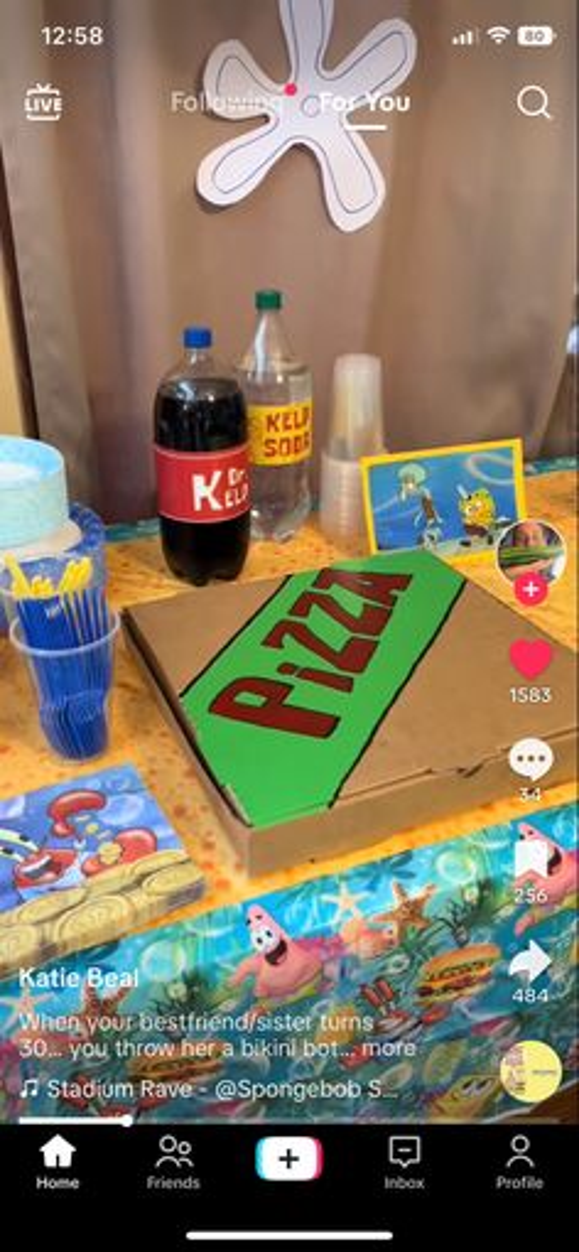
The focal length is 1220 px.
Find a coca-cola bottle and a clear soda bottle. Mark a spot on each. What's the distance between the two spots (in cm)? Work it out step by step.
Coca-cola bottle: pixel (202, 465), depth ≈ 139.6 cm
Clear soda bottle: pixel (276, 425), depth ≈ 150.3 cm
Offset across the image ≈ 10.4 cm
Depth offset = 150.3 − 139.6 = 10.7 cm
Straight-line distance = √(offset across the image² + depth offset²) = √(10.4² + 10.7²) = 14.9 cm
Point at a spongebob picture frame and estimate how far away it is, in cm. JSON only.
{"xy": [445, 497], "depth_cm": 144.8}
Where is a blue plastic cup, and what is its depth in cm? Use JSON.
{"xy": [72, 693], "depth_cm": 115.9}
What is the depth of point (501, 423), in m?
1.64
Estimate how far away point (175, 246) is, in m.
1.42
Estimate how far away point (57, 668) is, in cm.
113.9
